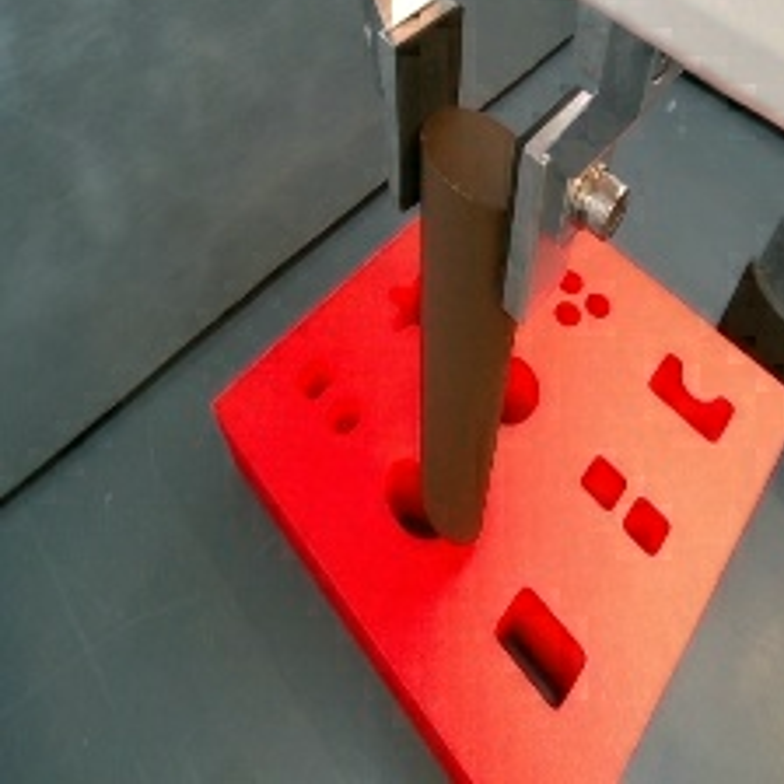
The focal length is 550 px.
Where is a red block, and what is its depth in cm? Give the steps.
Location: (638, 446)
Edge pixels: (361, 641), (702, 324)
Size in the image = √((702 − 361)² + (641 − 324)²) = 466 px
Actual size ≈ 23.0 cm
Depth = focal length × actual size ÷ size in the image = 550 × 23.0 ÷ 466 = 27.1 cm
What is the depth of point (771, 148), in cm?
48.4
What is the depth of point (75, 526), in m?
0.308
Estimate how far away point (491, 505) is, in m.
0.265
